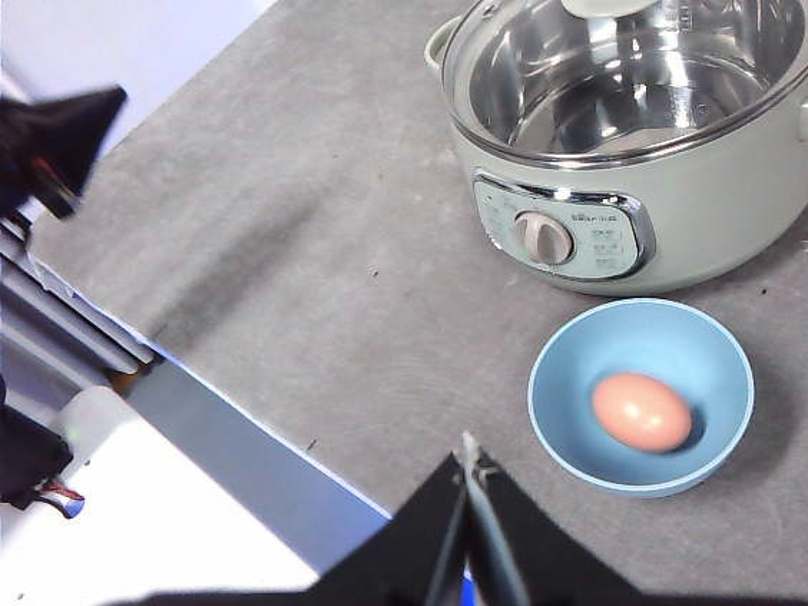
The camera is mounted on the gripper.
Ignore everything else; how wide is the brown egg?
About 0.058 m.
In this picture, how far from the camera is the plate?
About 0.401 m.
